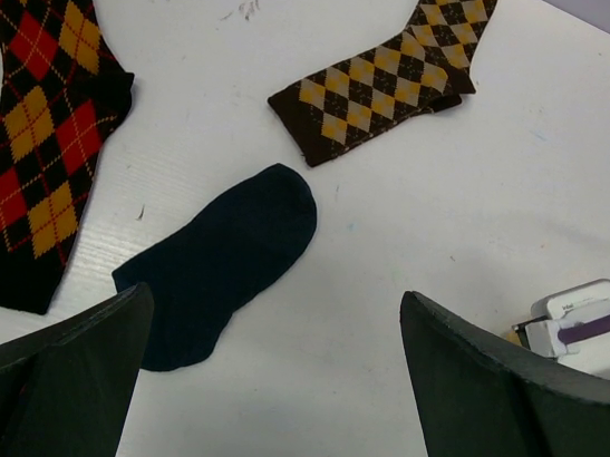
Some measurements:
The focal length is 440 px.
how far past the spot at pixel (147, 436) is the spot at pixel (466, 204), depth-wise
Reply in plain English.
Around 125 mm deeper.
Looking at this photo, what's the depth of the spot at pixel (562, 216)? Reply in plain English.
Estimated at 460 mm.
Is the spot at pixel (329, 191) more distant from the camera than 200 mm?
yes
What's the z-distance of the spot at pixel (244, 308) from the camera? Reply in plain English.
Roughly 344 mm from the viewpoint.
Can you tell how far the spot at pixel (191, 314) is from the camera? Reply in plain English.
Depth: 321 mm.
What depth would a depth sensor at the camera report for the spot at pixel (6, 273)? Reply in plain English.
About 295 mm.
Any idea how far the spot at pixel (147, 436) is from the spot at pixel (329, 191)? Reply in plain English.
Around 243 mm, point to point.
